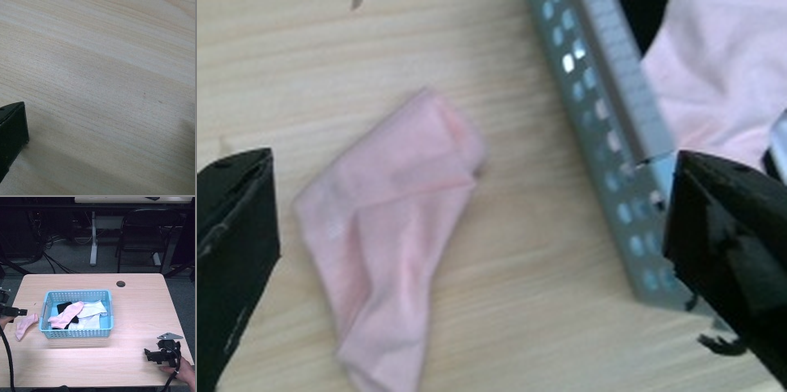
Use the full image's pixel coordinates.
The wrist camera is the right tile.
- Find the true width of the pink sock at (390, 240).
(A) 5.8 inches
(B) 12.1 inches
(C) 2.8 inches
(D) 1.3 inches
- C
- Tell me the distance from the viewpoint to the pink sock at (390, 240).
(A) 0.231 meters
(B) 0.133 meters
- A
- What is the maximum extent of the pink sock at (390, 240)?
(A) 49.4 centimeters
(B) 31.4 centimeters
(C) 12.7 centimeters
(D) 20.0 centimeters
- C
